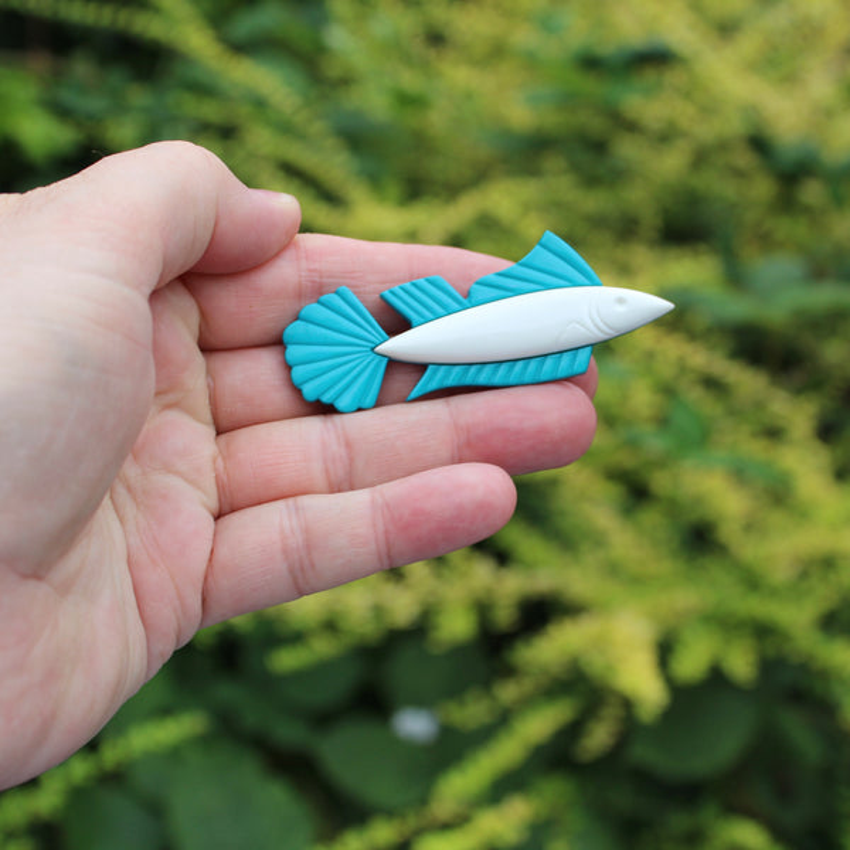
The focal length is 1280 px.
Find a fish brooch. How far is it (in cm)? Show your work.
Pixel: (465, 330)
Edges: (286, 361), (669, 302)
Size in the image = sqrt((669 - 286)**2 + (361 - 302)**2) = 388 px
Real size ~ 8.1 cm
Distance from the camera = focal length * real size / size in the image = 1280 * 8.1 / 388 = 26.7 cm
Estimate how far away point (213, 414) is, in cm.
27.2
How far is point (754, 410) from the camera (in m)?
0.328
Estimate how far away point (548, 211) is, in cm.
35.1
